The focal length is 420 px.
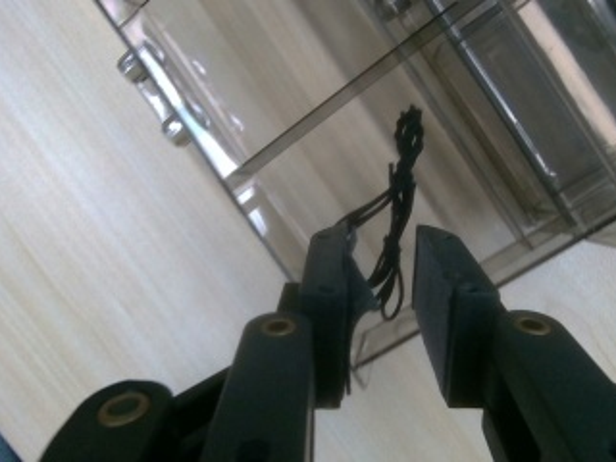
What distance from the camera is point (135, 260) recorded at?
0.666 feet

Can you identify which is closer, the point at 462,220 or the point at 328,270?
the point at 328,270

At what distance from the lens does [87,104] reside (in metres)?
0.198

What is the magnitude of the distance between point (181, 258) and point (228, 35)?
10.2 centimetres

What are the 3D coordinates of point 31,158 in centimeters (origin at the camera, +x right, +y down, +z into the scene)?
(-12.8, -3.4, 20.5)

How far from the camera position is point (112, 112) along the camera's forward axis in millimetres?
197

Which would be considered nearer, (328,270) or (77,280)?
(328,270)

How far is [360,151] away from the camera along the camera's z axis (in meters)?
0.182

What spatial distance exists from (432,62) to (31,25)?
0.585 feet

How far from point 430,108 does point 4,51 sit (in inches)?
7.59

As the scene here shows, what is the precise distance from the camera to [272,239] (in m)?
0.193

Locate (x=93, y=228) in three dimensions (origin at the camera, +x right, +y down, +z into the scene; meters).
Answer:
(-0.100, -0.001, 0.205)

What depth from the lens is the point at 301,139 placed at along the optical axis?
185mm

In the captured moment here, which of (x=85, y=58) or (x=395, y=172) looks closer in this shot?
(x=395, y=172)

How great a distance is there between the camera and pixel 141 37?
7.50 inches

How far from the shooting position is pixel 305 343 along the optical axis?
0.218 feet

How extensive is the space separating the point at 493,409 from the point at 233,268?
144mm

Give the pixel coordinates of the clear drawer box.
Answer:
(553,116)
